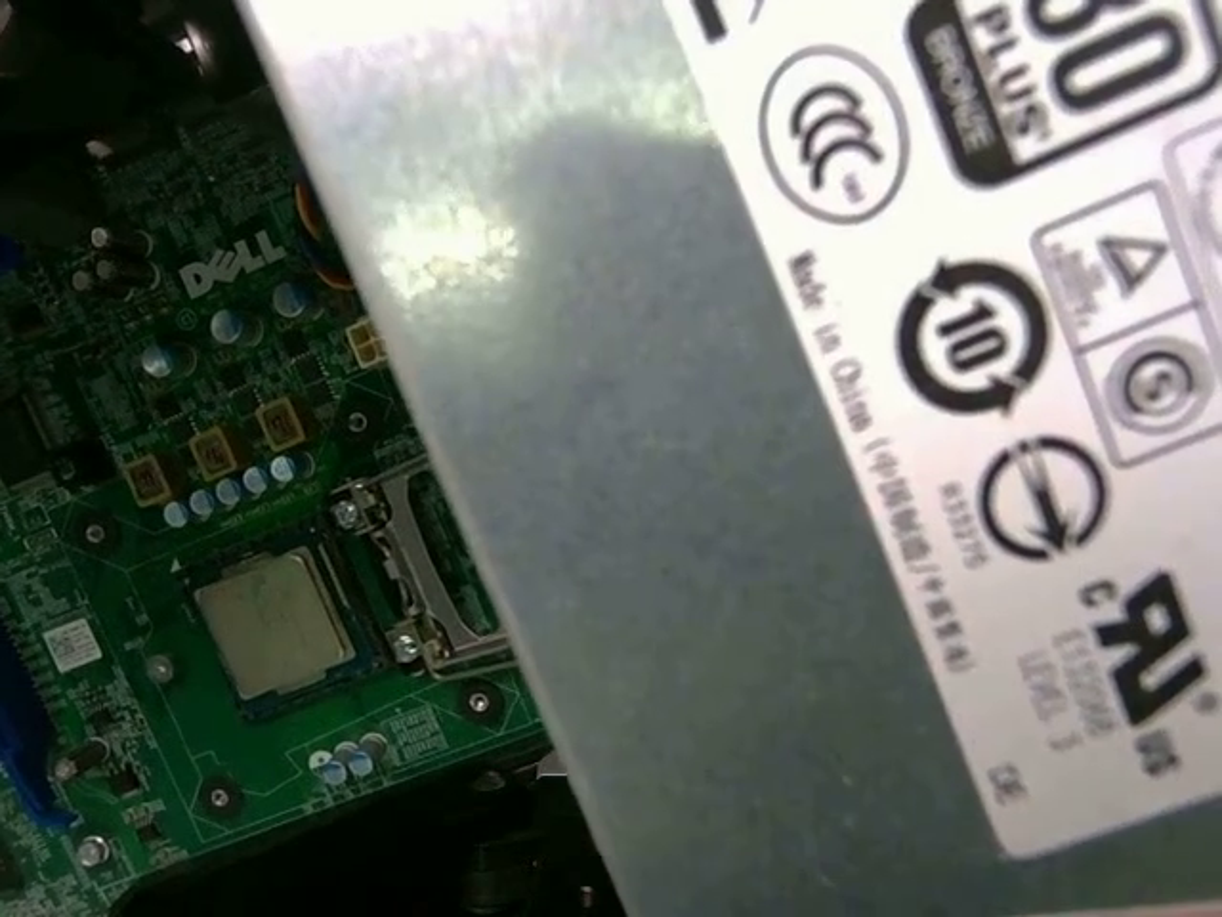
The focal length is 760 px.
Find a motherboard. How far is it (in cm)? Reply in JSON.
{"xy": [252, 639], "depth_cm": 18.6}
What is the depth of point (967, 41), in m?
0.033
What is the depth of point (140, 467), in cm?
18.2
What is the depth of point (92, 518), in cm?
19.1
